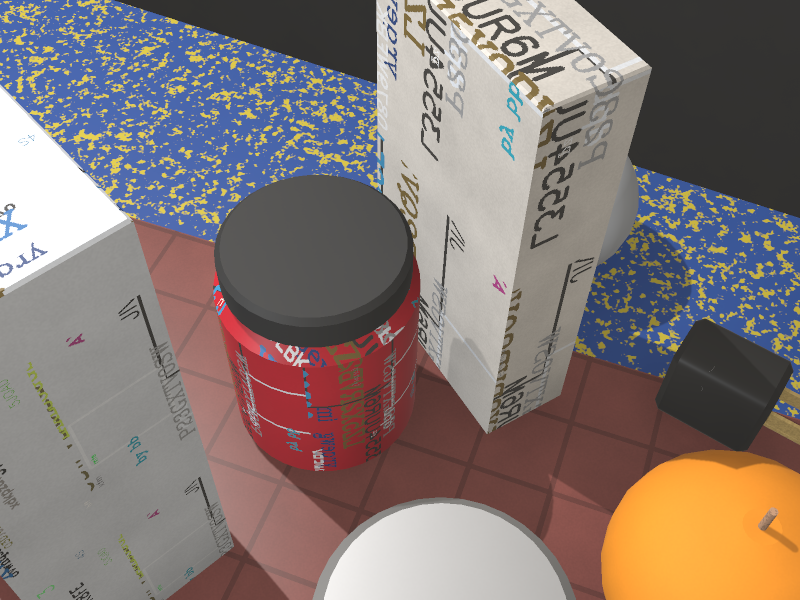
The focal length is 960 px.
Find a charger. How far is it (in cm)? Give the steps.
Location: (727, 387)
Edge pixels: (716, 440), (763, 348)
Apparent span = √((763 − 716)² + (440 − 348)²) = 103 px
Real span ≈ 4.1 cm
Distance = focal length × real span / apparent span = 960 × 4.1 / 103 = 38.2 cm
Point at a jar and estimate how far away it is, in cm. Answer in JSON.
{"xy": [319, 319], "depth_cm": 29.0}
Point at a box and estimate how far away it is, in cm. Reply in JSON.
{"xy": [503, 180], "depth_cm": 27.7}
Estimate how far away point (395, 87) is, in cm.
31.7
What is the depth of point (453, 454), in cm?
37.1
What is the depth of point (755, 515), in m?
0.279
